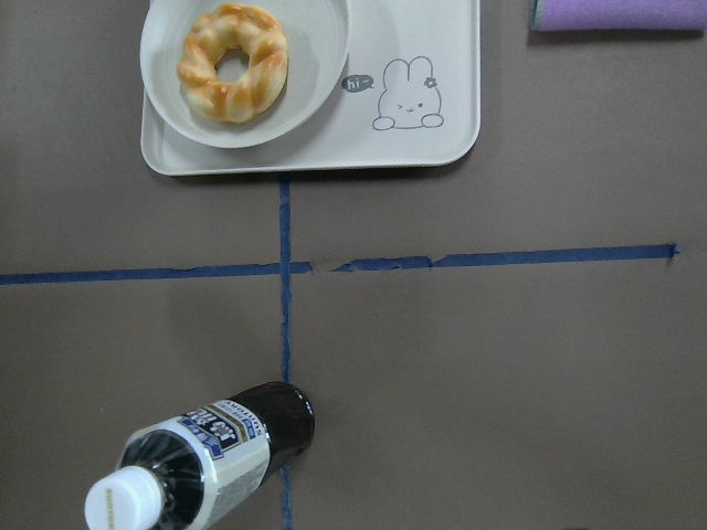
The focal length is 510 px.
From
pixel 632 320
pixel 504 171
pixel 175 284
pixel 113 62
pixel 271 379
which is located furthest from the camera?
pixel 113 62

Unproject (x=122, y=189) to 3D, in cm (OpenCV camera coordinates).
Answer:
(-22.4, -7.1, 49.3)

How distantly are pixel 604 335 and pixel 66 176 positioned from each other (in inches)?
20.13

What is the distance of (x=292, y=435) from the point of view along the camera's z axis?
37.7 centimetres

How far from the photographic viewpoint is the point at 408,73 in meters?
0.44

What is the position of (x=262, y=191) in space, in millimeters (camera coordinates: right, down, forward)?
(-83, -65, 459)

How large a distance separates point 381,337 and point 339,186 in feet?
0.44

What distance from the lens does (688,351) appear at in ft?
1.22

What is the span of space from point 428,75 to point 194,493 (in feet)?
1.17

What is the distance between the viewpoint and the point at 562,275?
396 mm

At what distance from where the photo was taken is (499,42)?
0.42 meters

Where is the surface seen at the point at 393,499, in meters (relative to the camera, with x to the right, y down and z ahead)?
(0.031, 0.189, 0.408)

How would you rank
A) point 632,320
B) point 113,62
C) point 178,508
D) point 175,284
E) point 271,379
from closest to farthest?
point 178,508
point 632,320
point 271,379
point 175,284
point 113,62

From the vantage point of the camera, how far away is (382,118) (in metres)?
0.44

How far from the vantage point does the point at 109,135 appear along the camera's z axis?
502 millimetres

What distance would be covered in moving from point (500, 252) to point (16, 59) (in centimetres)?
53.5

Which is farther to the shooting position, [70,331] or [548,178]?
[70,331]

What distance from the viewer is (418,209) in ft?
1.40

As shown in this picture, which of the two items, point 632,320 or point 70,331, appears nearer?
point 632,320

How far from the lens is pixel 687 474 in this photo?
1.194 feet

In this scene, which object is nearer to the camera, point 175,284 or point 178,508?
point 178,508

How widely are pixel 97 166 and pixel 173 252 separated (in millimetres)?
123

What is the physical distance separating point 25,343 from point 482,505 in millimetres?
448
